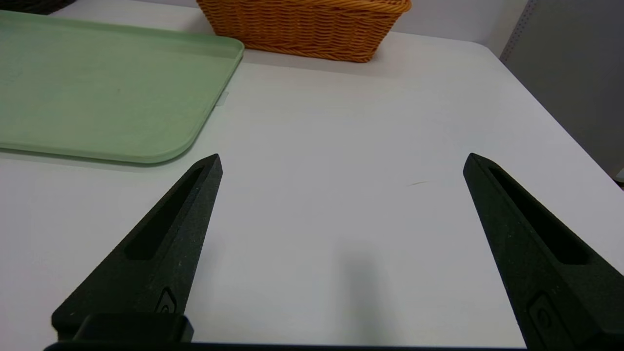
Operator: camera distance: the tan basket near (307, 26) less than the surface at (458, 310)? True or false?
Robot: false
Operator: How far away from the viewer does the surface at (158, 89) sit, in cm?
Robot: 33.5 cm
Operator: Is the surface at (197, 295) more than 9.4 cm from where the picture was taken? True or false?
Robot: true
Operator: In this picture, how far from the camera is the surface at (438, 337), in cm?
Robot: 17.8 cm
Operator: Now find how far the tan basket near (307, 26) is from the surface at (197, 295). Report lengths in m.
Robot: 0.350 m
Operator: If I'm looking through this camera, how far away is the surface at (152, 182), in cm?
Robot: 24.2 cm
